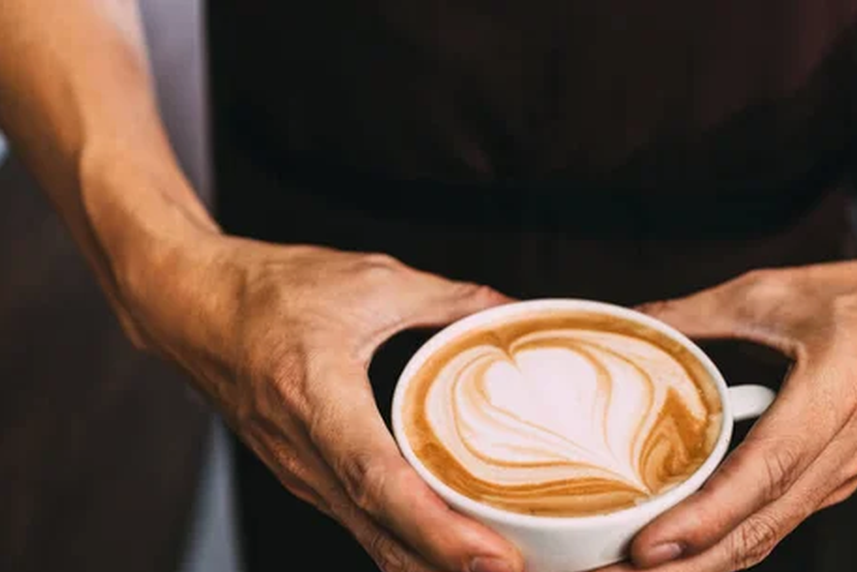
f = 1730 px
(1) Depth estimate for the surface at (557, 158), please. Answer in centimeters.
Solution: About 66.6 centimeters
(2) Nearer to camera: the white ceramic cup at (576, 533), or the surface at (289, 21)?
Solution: The white ceramic cup at (576, 533)
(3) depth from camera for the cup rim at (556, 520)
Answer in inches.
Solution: About 20.1 inches
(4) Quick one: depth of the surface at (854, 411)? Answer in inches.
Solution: About 22.2 inches
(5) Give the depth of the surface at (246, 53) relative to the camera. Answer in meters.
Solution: About 0.666 meters
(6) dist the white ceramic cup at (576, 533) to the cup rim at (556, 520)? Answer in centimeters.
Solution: About 0.8 centimeters
